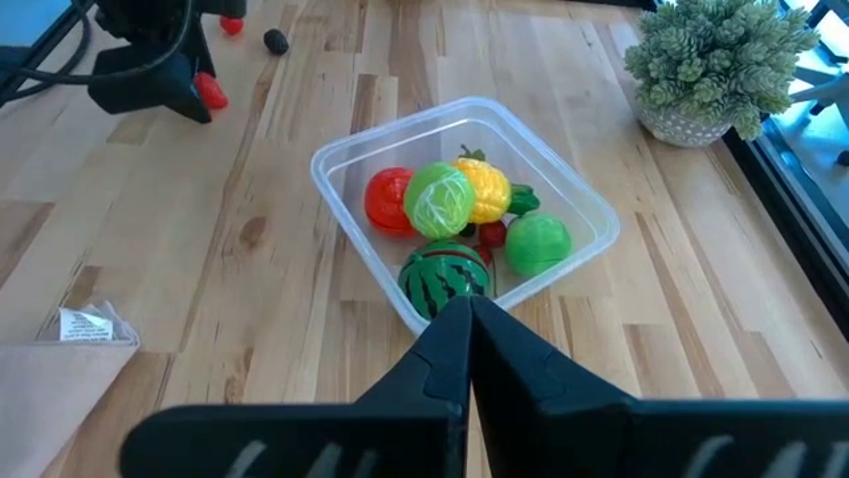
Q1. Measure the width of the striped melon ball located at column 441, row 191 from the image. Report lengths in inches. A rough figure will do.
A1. 2 inches

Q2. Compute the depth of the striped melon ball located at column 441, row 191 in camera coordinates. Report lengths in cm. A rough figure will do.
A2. 28 centimeters

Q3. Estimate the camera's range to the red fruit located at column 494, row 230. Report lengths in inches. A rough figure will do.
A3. 14 inches

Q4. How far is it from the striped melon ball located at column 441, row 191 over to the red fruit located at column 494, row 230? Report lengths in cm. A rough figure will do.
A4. 9 centimeters

